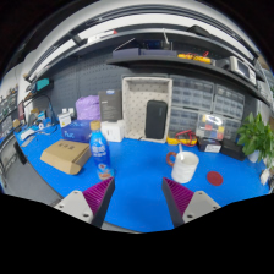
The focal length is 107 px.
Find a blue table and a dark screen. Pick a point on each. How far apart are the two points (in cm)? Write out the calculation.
Blue table: at (141, 184), depth ≈ 35.1 cm
Dark screen: at (150, 113), depth ≈ 54.4 cm
Difference across the image ≈ 29.3 cm
Depth difference = 54.4 - 35.1 = 19.3 cm
Straight-line distance = √(difference across the image² + depth difference²) = √(29.3² + 19.3²) = 35.1 cm
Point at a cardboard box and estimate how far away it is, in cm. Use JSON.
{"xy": [65, 155], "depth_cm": 36.9}
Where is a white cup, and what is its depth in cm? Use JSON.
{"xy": [185, 165], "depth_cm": 30.0}
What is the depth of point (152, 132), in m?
0.59
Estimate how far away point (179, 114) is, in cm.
59.7
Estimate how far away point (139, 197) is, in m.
0.30
